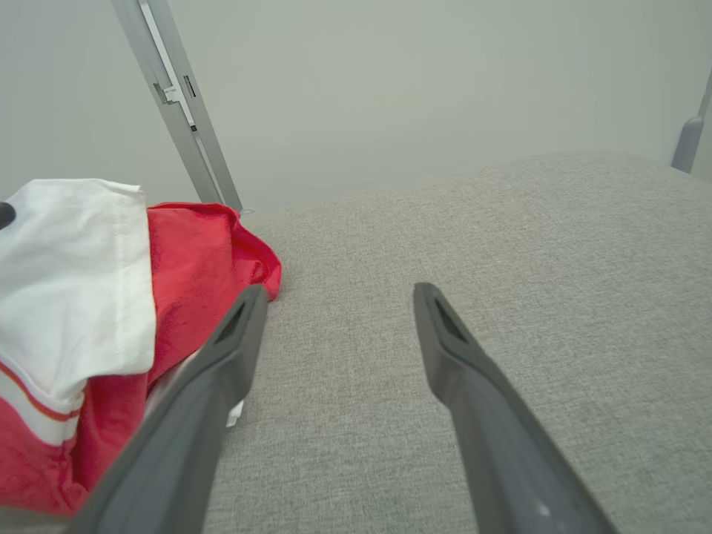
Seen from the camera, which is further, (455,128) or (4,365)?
(455,128)

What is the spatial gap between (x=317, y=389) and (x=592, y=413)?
0.439 ft

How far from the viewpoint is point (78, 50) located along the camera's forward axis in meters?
0.55

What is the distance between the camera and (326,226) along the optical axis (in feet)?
1.16

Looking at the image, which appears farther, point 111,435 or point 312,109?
point 312,109

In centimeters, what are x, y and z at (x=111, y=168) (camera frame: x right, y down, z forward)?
(-46.3, -18.7, 65.4)

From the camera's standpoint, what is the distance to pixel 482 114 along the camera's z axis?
2.272 ft

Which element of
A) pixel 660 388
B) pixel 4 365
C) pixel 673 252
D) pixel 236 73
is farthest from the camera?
pixel 236 73

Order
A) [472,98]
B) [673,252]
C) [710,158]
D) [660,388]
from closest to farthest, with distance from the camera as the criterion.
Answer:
[660,388], [673,252], [472,98], [710,158]

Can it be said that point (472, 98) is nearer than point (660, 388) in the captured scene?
No

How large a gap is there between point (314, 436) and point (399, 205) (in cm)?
24.8

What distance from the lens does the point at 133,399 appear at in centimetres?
17.2

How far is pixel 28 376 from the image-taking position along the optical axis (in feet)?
0.49

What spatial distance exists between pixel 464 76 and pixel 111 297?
0.67 meters

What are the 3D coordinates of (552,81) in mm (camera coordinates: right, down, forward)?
(352, -333, 673)

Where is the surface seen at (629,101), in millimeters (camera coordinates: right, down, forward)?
(512, -310, 708)

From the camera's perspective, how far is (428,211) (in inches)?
13.69

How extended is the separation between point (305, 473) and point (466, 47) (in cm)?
68.7

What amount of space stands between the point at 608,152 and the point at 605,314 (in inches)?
11.12

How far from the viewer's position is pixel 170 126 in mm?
634

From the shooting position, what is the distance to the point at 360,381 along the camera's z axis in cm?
20.4

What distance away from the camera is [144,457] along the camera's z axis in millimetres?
56

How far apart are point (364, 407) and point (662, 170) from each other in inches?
14.60
